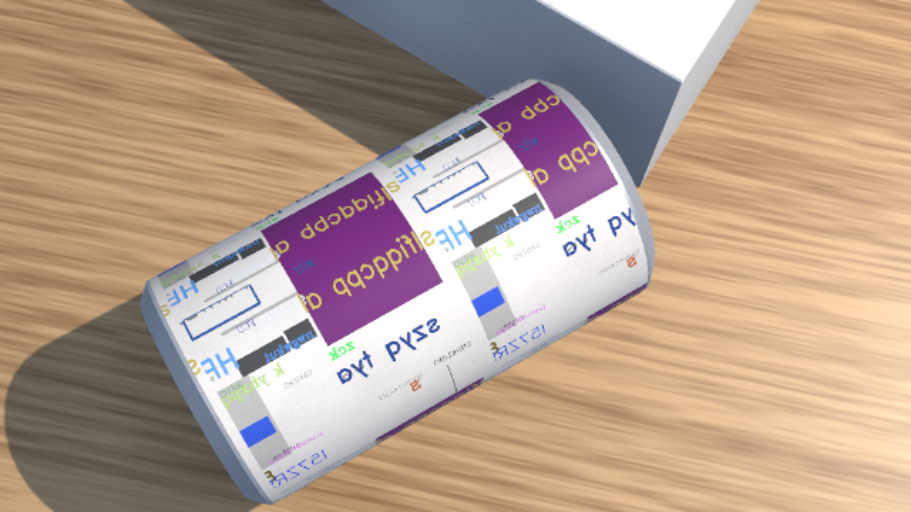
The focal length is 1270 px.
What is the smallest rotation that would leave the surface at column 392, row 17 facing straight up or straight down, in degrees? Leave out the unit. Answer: 90
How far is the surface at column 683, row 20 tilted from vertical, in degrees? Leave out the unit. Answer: 90
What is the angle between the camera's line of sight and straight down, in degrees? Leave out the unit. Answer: 18
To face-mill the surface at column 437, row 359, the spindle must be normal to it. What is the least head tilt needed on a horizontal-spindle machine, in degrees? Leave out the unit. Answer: 37
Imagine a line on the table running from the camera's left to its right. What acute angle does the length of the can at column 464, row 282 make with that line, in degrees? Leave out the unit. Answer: 30
